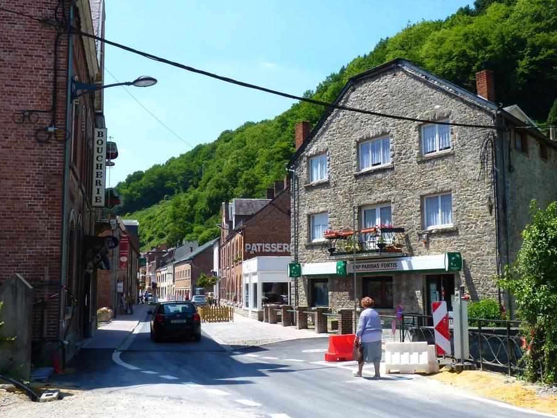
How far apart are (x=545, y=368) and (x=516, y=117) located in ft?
45.5

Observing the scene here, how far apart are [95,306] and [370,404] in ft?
66.0

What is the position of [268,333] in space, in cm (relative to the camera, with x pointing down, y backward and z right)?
(527, -2517, -42)

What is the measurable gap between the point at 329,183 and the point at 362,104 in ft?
13.2

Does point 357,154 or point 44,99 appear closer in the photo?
point 44,99

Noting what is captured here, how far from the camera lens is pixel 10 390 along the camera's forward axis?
31.0 feet

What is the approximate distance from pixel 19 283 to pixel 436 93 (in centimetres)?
1721

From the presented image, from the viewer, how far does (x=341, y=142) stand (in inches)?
1078

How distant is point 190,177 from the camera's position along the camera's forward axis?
72.6 metres

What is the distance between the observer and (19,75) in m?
14.0

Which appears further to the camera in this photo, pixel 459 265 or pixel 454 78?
pixel 454 78

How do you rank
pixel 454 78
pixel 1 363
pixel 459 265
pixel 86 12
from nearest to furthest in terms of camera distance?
pixel 1 363, pixel 86 12, pixel 459 265, pixel 454 78

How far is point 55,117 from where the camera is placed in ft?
46.0

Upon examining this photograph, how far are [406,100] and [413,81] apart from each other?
827mm

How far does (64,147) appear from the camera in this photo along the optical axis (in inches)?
556

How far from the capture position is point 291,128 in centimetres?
7446

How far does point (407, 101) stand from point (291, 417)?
1841 cm

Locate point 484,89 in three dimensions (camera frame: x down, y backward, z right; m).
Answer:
(-4.68, -23.05, 8.11)

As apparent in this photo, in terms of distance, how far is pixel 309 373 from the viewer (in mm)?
12981

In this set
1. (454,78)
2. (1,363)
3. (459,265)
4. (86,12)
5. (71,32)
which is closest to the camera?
(1,363)

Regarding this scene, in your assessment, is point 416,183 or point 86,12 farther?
point 416,183

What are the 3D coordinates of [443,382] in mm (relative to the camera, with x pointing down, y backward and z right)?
(3354, -11477, 3205)

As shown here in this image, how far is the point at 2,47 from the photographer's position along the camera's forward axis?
14022mm
